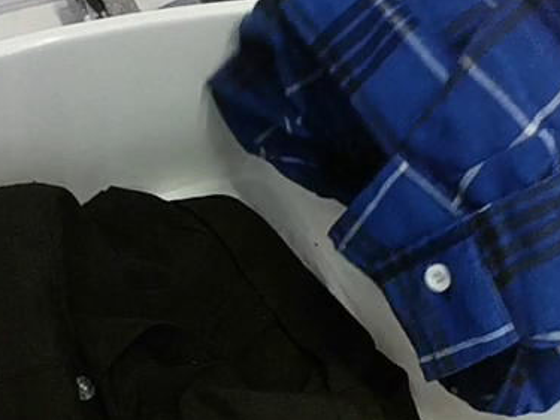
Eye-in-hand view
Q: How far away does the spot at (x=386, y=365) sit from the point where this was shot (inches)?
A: 12.0 inches
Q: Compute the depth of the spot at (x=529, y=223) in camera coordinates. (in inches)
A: 6.5 inches
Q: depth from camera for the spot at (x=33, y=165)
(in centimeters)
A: 25.5 centimeters
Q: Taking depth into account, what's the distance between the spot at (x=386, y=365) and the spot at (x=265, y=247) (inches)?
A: 4.3 inches
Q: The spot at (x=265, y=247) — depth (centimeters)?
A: 32.5 centimeters
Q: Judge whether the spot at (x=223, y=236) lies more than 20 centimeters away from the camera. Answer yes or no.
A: yes
